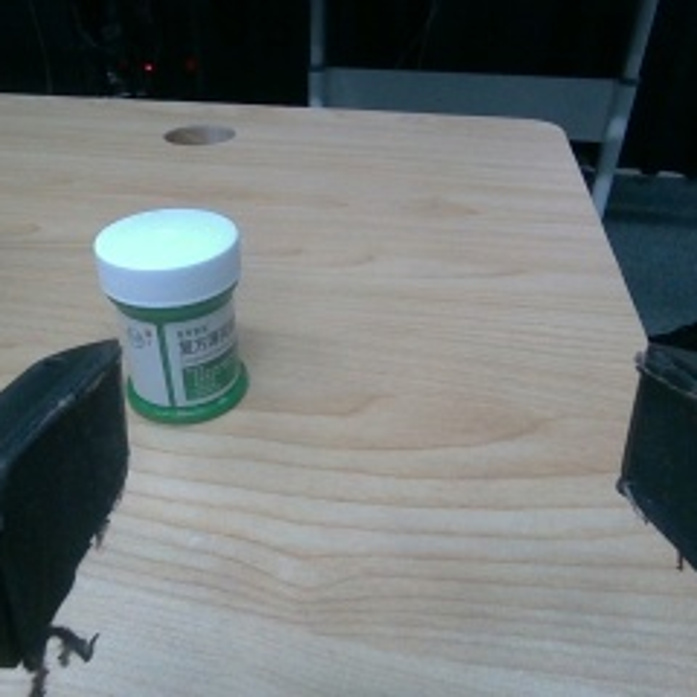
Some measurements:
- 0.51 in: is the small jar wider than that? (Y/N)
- Y
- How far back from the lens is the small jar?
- around 6.8 in
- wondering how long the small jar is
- around 2.5 in
